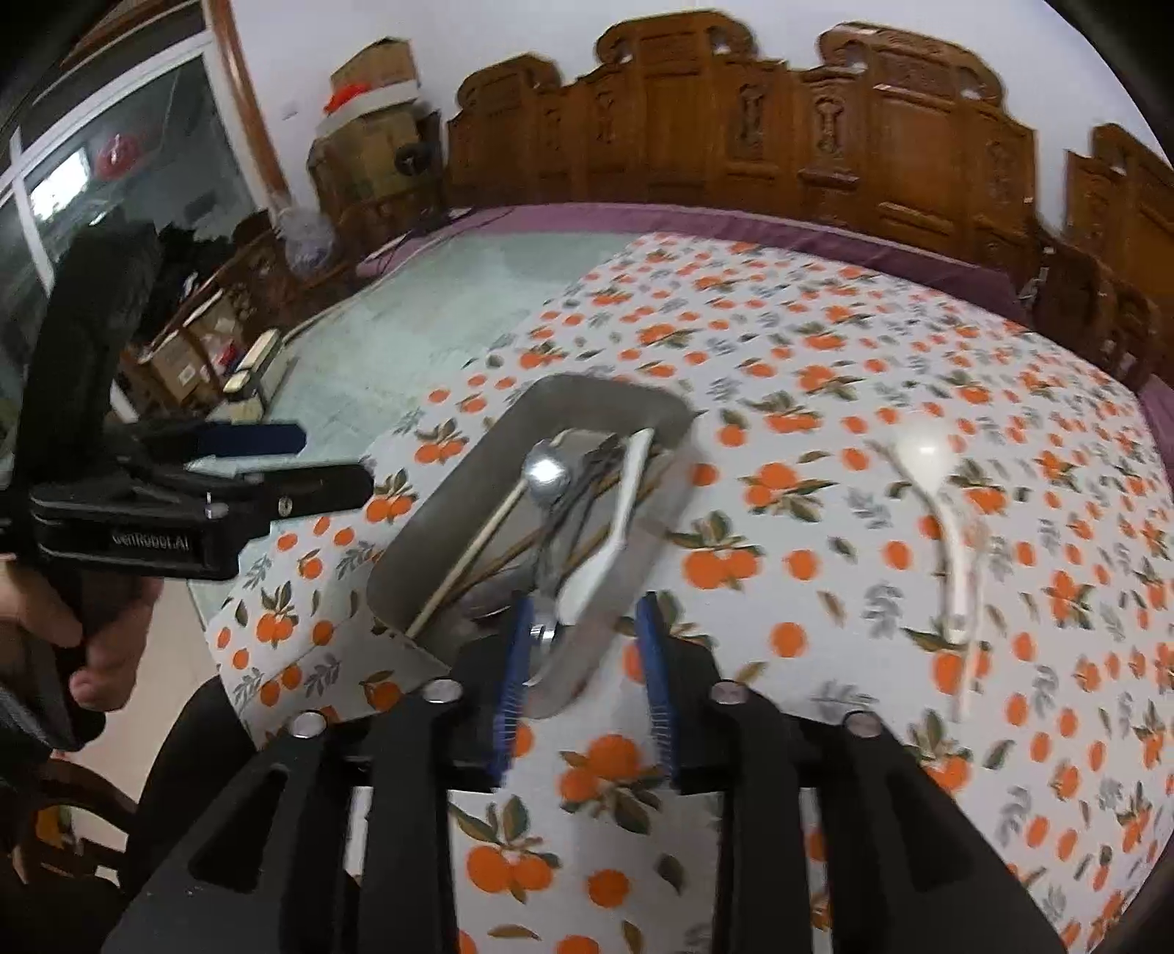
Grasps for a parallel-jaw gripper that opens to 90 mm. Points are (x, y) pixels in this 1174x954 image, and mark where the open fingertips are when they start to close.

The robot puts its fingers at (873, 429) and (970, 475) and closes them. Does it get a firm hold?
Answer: Yes

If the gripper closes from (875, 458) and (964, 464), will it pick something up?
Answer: Yes

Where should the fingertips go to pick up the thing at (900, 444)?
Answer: [[883, 439], [959, 484]]

